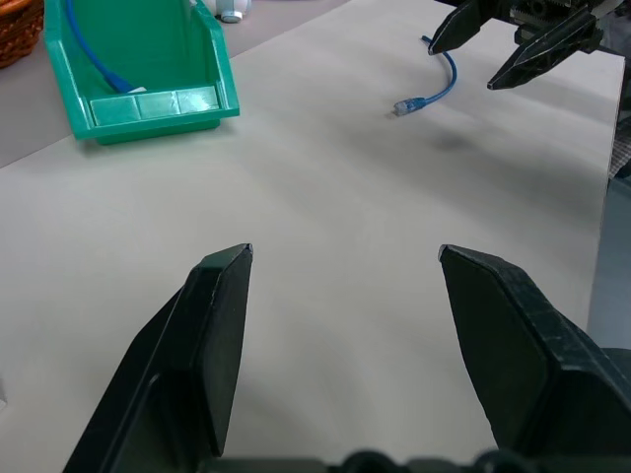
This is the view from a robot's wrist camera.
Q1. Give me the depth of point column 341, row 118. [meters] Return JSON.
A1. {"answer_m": 0.35}

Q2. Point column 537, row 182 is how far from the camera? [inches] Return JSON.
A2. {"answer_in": 13}

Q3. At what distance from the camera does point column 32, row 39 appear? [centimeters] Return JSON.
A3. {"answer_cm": 32}

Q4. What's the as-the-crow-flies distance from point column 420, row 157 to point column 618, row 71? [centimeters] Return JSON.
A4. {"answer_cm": 38}

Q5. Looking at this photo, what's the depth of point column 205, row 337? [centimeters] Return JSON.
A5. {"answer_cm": 6}

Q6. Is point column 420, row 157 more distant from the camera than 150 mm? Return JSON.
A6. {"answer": true}

